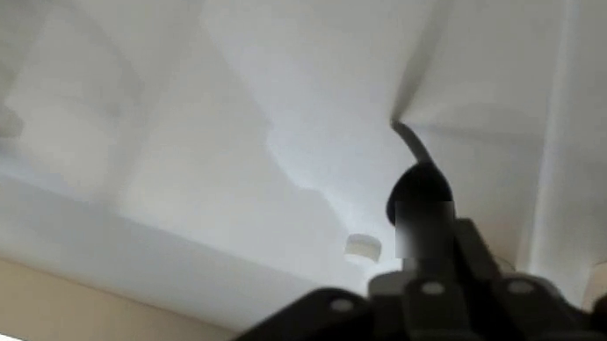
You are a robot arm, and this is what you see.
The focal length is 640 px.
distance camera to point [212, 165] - 413 mm
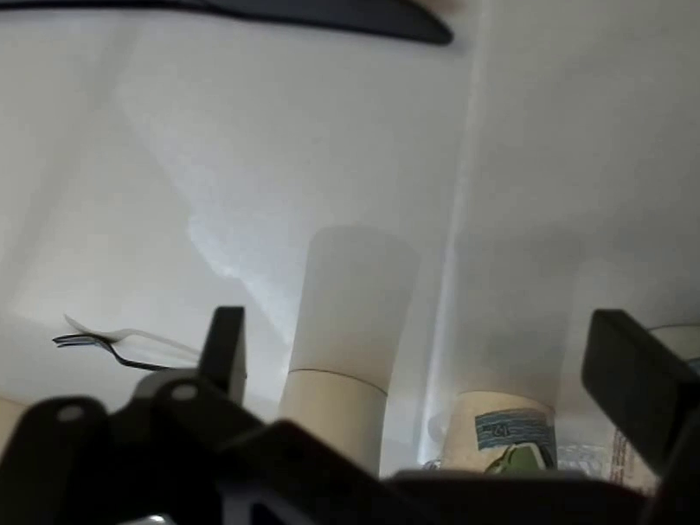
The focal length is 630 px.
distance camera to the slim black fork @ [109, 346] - 492 mm
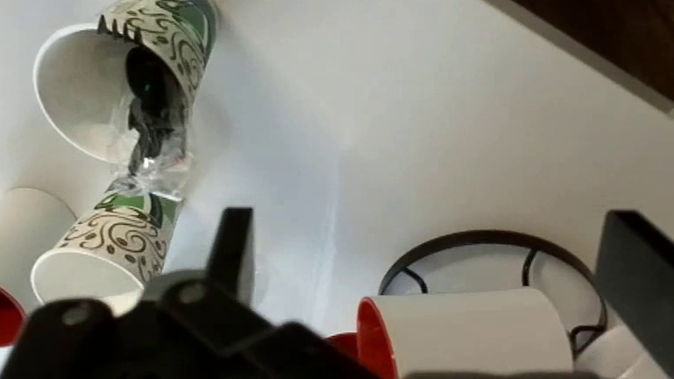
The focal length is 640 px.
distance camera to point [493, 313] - 384 mm
